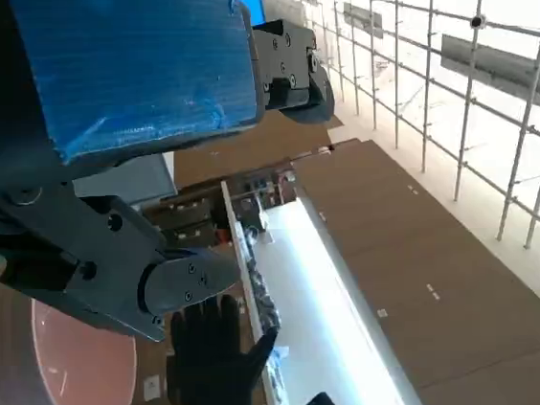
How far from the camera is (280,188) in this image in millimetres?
3408

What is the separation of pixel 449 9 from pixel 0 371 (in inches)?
134.72

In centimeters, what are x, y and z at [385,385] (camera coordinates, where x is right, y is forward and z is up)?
(67.2, 219.2, -106.7)

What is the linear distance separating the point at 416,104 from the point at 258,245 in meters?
2.047

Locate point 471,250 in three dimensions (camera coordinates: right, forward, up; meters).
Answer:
(1.286, 2.402, -0.305)

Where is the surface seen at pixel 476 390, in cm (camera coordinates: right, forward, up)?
(97.6, 178.0, -88.8)

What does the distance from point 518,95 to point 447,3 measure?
0.955 meters

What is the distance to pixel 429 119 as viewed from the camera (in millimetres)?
3479

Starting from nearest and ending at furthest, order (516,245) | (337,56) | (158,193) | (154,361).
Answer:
(158,193) < (154,361) < (516,245) < (337,56)

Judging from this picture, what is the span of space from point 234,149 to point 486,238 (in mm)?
2157

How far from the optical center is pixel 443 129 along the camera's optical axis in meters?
3.327

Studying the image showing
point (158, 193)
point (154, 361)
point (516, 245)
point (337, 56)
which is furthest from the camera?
point (337, 56)

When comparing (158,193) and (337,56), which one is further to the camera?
(337,56)

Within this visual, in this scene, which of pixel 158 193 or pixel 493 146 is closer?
pixel 158 193

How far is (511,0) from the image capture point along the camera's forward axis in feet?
7.737

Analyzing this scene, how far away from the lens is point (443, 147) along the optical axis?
332.2 centimetres

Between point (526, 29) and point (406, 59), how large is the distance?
1.322 meters

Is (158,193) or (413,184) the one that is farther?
(413,184)

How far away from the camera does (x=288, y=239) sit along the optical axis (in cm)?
320.9

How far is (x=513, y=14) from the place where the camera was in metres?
2.367

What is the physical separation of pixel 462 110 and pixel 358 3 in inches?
71.60

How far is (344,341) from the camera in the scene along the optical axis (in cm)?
246.2

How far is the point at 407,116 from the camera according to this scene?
12.521 ft
